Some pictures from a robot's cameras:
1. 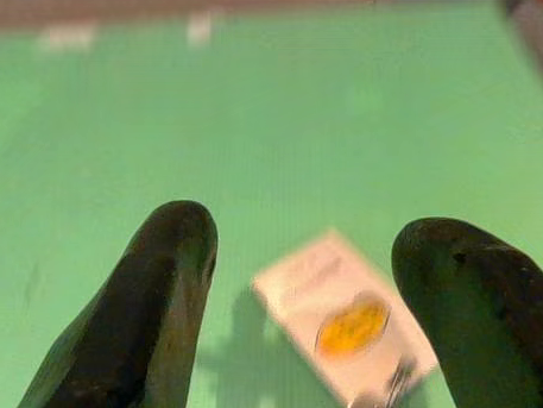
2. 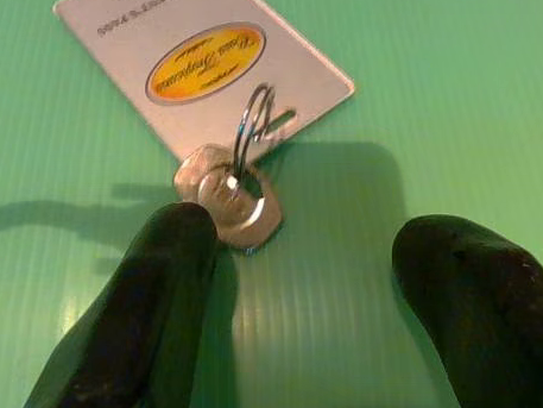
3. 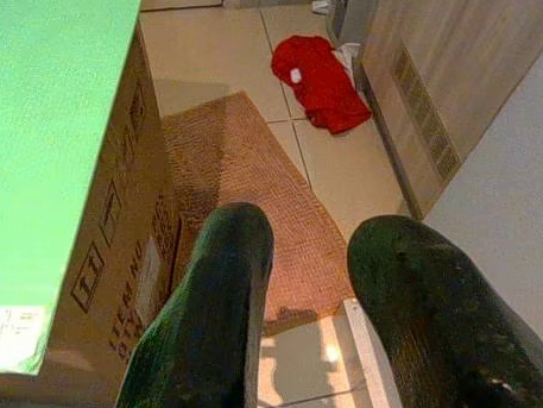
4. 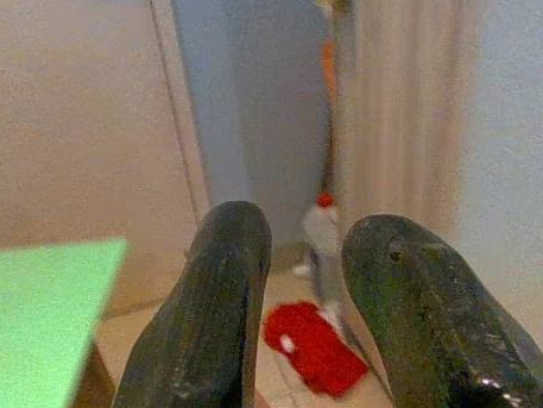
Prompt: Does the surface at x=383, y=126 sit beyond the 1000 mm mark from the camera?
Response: No

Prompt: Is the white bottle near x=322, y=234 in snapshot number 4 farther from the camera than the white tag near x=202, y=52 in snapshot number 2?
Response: Yes

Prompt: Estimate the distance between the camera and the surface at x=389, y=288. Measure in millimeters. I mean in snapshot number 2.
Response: 109

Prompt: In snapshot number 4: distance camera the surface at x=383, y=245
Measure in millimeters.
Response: 84

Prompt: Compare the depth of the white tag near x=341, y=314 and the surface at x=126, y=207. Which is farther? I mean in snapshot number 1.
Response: surface at x=126, y=207

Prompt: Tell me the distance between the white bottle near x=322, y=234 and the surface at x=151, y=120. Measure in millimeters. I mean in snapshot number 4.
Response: 422

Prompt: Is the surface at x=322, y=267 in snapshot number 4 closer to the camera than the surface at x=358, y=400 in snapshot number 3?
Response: No

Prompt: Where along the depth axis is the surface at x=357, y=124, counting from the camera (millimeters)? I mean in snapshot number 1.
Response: 302

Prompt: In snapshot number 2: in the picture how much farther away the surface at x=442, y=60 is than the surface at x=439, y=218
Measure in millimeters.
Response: 38

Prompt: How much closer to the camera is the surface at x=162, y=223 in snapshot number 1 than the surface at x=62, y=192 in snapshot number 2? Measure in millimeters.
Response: 33

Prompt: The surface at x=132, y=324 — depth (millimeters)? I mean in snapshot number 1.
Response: 62

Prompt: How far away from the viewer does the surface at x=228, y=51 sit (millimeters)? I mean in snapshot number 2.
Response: 137

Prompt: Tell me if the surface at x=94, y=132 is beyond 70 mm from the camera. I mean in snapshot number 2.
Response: Yes

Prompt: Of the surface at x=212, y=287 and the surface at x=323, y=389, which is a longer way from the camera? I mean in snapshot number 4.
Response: surface at x=323, y=389

